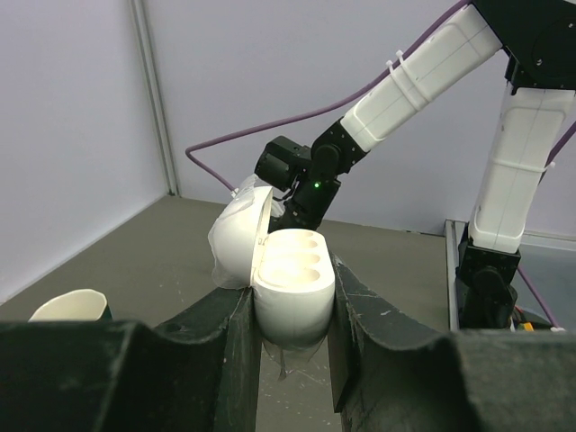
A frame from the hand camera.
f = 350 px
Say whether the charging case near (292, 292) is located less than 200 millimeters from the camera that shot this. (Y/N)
Y.
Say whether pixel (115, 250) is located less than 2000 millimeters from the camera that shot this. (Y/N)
Y.
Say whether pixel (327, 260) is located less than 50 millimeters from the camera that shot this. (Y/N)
N.
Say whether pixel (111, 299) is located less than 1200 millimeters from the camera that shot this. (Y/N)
Y.
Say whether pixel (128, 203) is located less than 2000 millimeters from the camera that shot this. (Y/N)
Y.
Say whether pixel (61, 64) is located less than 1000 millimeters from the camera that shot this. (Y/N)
Y.
